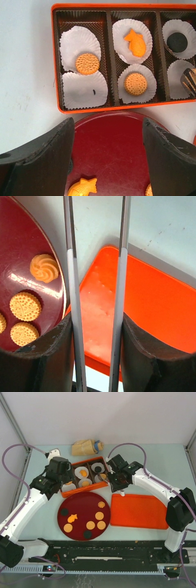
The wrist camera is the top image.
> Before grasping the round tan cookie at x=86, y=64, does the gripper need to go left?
yes
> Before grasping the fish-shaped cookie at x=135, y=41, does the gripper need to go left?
no
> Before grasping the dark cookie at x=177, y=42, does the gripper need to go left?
no
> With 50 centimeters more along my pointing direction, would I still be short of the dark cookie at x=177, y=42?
no
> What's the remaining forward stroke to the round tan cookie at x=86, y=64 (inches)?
7.9 inches
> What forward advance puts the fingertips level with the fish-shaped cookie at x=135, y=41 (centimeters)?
25.8 centimeters
